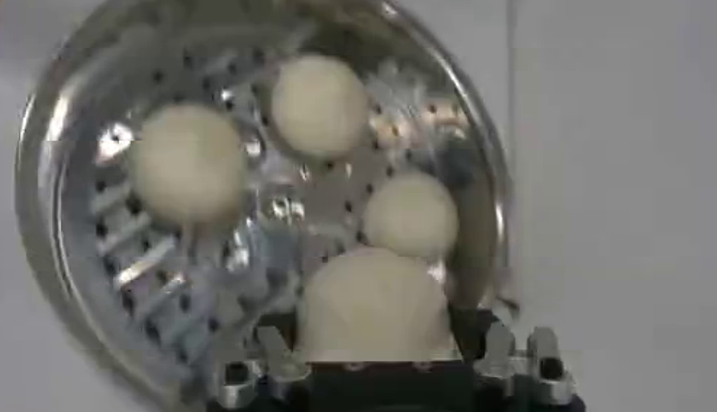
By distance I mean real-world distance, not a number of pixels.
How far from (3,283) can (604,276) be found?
545 millimetres

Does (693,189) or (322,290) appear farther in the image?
(693,189)

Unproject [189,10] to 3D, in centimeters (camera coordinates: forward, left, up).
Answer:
(31.6, 11.4, 13.1)

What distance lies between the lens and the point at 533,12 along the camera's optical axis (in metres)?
0.664

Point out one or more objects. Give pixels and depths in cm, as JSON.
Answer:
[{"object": "tray", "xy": [179, 273], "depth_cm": 30.0}]

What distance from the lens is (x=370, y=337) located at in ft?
0.627

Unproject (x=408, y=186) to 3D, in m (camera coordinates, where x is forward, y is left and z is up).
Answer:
(0.348, -0.037, 0.014)

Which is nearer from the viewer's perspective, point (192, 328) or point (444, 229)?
point (192, 328)

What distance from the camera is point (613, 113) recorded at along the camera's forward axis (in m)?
0.498

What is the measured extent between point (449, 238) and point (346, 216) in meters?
0.076

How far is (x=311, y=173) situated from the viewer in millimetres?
351

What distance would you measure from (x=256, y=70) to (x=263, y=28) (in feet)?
0.109

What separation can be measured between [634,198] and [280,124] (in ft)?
1.136

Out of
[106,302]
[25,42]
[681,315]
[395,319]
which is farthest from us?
[25,42]

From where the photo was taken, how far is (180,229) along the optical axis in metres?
0.307

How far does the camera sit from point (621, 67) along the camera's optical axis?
0.500 m

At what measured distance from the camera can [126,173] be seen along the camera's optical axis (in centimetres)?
30.5

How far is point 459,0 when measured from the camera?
0.673 m
